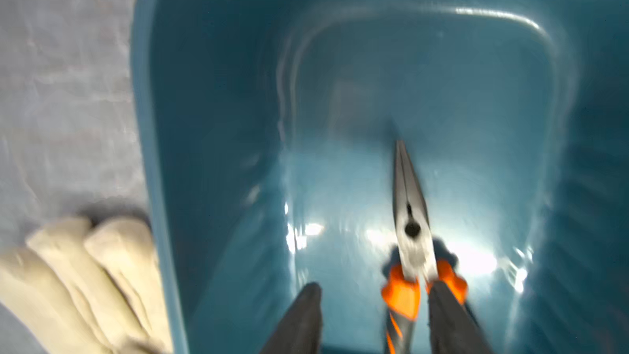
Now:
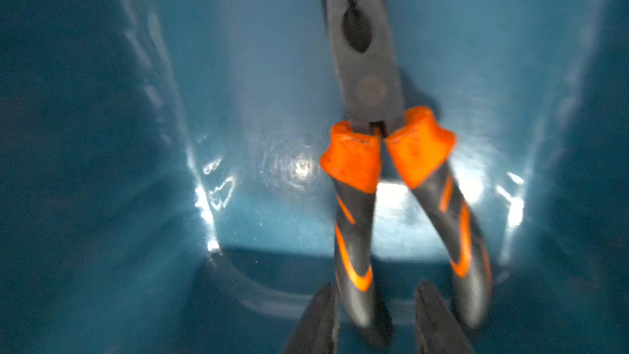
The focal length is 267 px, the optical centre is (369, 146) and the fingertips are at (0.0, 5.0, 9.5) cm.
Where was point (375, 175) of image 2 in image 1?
[417, 309]
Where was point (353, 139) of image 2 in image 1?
[405, 284]
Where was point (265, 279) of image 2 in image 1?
out of view
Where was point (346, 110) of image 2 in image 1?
[402, 265]
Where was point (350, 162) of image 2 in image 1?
[402, 298]
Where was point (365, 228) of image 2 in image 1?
[409, 340]
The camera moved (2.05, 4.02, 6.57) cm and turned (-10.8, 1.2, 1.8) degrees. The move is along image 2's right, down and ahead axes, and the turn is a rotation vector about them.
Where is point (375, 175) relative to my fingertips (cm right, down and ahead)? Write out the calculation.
Same point in image 1: (417, 309)
Lens distortion: small, but non-square pixels can throw off triangulation
Estimated depth ≈ 8.5 cm
Right of the camera = (x - centre x) * depth / focal length = (375 - 369) * 8.5 / 267 = 0.2 cm
Down from the camera = (y - centre y) * depth / focal length = (175 - 146) * 8.5 / 267 = 0.9 cm
Offset = (right, down, depth) - fingertips = (0.2, 0.9, 8.5) - (0.0, 5.0, 9.5) = (0.2, -4.1, -1.0) cm
Between the fingers? no
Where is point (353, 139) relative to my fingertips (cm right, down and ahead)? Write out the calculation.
Same point in image 1: (405, 284)
Lens distortion: small, but non-square pixels can throw off triangulation
Estimated depth ≈ 7.8 cm
Right of the camera = (x - centre x) * depth / focal length = (353 - 369) * 7.8 / 267 = -0.5 cm
Down from the camera = (y - centre y) * depth / focal length = (139 - 146) * 7.8 / 267 = -0.2 cm
Offset = (right, down, depth) - fingertips = (-0.5, -0.2, 7.8) - (0.0, 5.0, 9.5) = (-0.5, -5.2, -1.7) cm
Between the fingers? no
